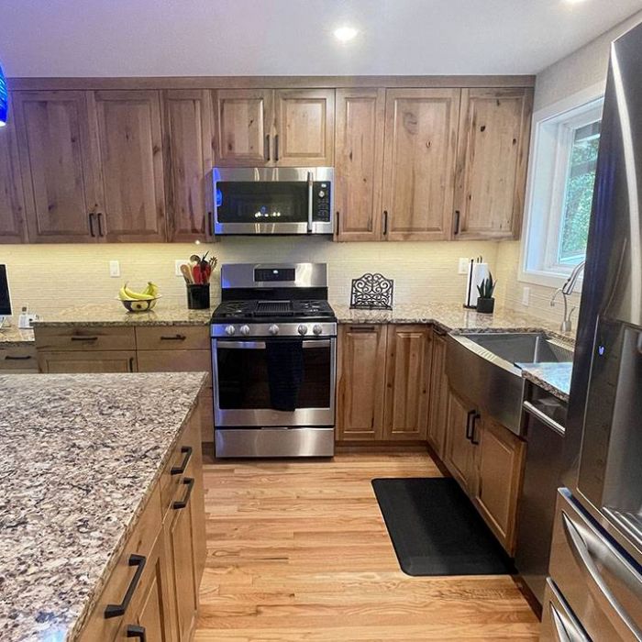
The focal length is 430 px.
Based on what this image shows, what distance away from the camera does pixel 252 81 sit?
266cm

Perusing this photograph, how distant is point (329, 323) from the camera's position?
261cm

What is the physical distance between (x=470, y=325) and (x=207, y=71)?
215 cm

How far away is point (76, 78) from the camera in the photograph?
2.63 meters

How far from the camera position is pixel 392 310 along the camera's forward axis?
9.60 feet

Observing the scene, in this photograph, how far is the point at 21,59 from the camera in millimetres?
2350

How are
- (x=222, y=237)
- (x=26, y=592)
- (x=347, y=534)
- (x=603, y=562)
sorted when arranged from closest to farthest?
1. (x=26, y=592)
2. (x=603, y=562)
3. (x=347, y=534)
4. (x=222, y=237)

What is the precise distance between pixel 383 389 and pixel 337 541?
1009 mm

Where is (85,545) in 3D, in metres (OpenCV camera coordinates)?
(-0.38, 0.37, 0.70)

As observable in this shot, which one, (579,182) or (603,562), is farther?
(579,182)

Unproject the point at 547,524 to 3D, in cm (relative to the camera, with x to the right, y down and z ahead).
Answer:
(80, 72, 153)

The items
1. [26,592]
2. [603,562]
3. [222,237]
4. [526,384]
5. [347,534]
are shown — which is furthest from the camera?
[222,237]

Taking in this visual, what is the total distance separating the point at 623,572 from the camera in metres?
0.99

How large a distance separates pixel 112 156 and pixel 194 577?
2.46 meters

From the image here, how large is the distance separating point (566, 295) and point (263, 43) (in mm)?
1962

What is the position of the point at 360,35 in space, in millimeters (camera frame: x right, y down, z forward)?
(196, -1404, 2117)

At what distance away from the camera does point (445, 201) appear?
2.82m

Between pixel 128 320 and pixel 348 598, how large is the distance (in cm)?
189

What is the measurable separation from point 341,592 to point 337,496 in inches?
25.8

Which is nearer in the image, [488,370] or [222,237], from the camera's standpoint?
[488,370]

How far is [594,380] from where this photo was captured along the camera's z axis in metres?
1.06

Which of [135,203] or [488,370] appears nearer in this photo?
[488,370]

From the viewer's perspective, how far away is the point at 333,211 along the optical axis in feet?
9.08
